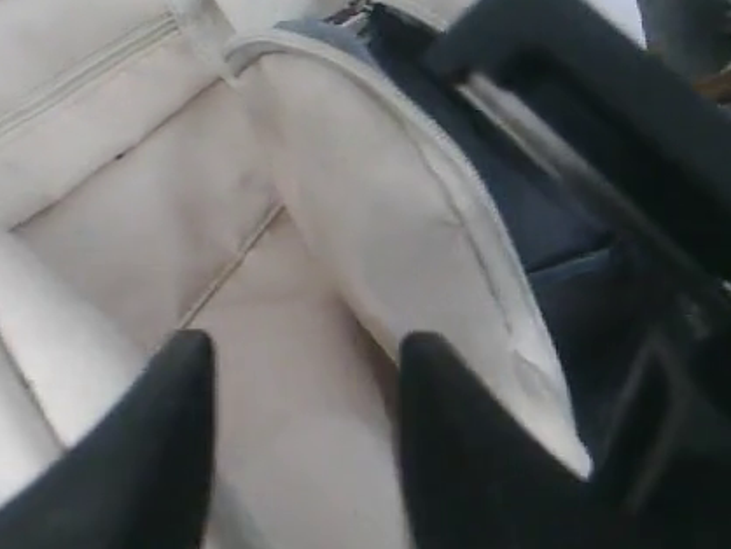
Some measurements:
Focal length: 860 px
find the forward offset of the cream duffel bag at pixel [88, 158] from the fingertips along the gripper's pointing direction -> 20.2 cm
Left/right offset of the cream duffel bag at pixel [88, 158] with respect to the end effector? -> left by 8.0 cm
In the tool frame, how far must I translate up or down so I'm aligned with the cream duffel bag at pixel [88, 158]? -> down by 3.9 cm
